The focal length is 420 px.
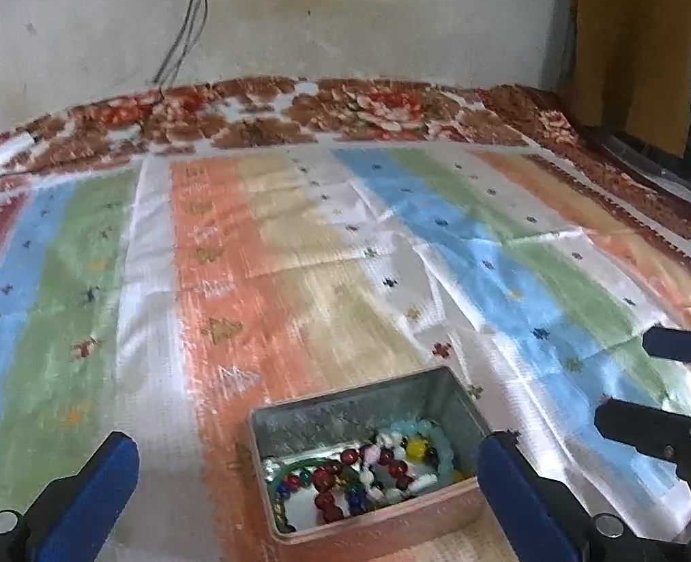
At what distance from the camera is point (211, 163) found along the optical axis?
0.731 metres

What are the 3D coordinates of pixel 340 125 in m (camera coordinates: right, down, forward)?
(-0.008, -0.371, 0.952)

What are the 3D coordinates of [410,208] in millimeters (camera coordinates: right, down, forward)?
(101, -112, 635)

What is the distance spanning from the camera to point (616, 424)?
0.136 m

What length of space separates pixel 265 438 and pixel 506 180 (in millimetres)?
745

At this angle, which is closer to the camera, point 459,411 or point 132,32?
point 459,411

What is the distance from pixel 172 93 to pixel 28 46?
1.477 ft

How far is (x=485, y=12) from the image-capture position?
108.7 centimetres

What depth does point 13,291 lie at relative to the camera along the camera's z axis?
400 millimetres

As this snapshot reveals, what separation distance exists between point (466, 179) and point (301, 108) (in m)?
0.458

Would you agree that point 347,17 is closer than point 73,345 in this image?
No

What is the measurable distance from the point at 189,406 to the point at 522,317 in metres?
0.359

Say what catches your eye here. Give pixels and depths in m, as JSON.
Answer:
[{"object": "tin", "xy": [360, 464], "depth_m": 0.265}, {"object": "bed", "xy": [368, 106], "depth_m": 1.019}, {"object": "cloth", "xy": [299, 252], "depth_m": 0.505}]

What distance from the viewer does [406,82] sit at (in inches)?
44.74

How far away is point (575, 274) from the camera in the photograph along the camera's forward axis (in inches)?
20.89

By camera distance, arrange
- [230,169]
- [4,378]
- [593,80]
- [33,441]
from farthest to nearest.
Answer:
1. [593,80]
2. [230,169]
3. [4,378]
4. [33,441]

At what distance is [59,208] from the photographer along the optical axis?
0.579 metres

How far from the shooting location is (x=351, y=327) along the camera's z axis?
408 mm
